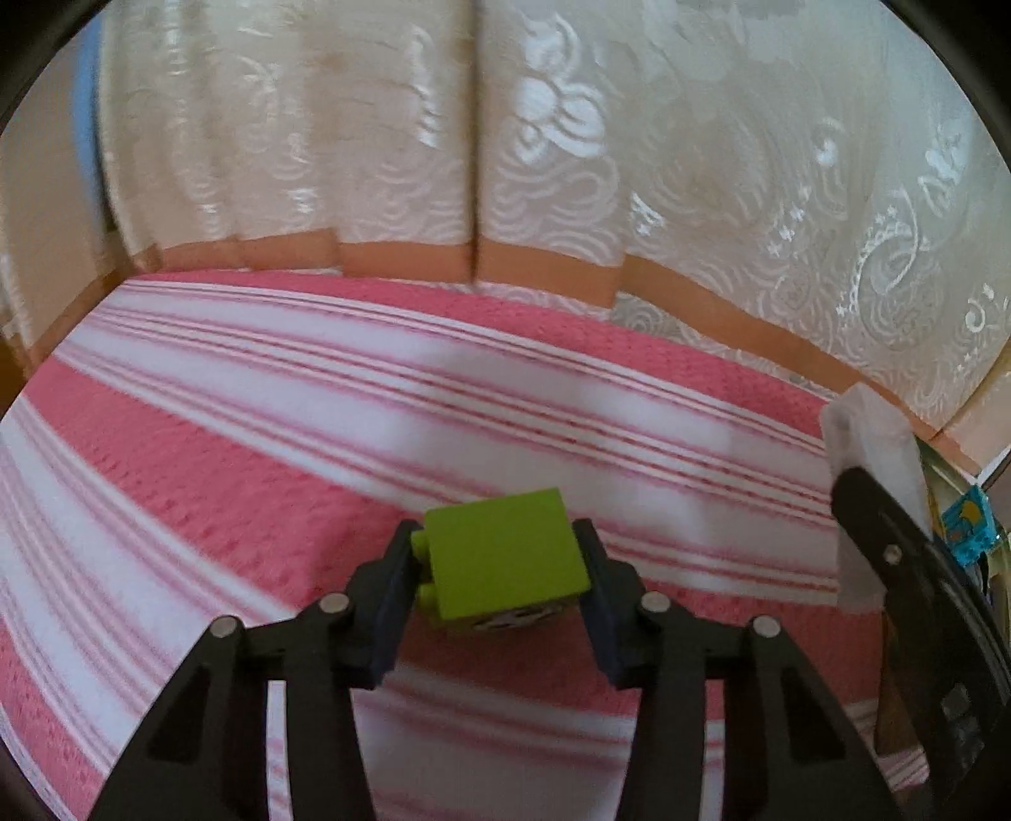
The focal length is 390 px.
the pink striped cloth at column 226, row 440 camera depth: 14.5 centimeters.
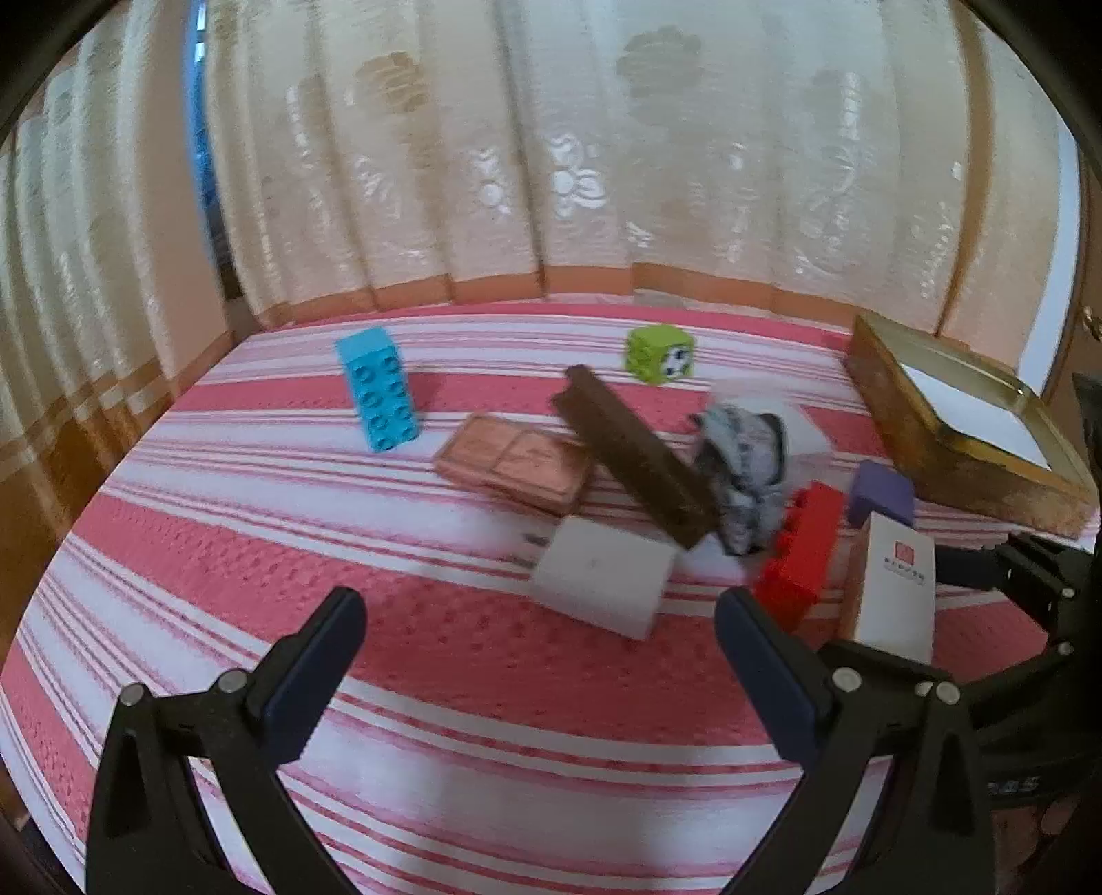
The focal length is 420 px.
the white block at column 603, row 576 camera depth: 14.6 centimeters.
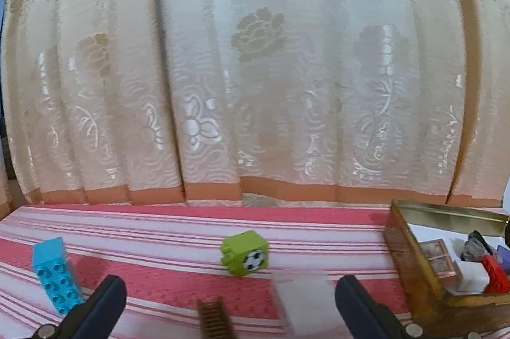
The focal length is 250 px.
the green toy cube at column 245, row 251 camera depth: 24.1 centimeters.
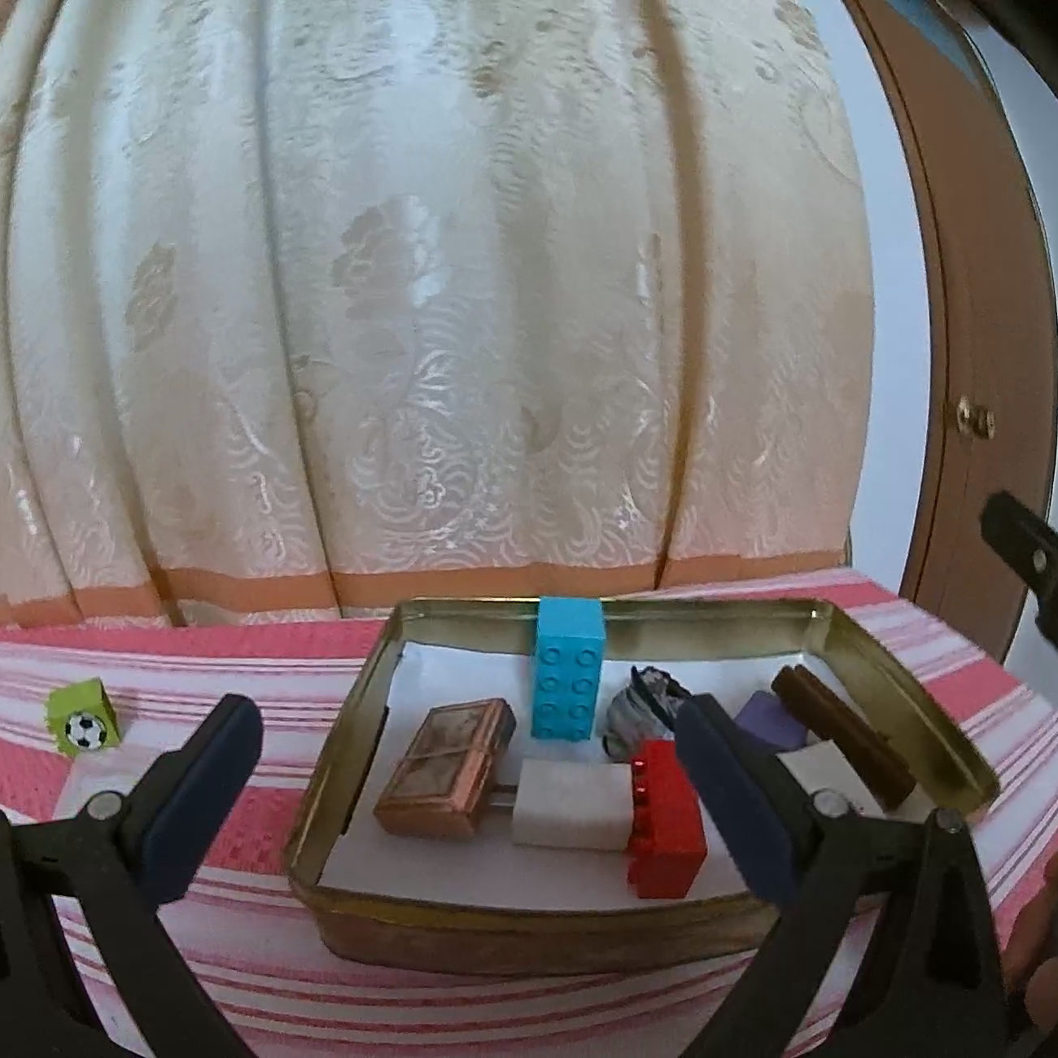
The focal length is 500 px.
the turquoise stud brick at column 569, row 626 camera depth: 22.5 centimeters.
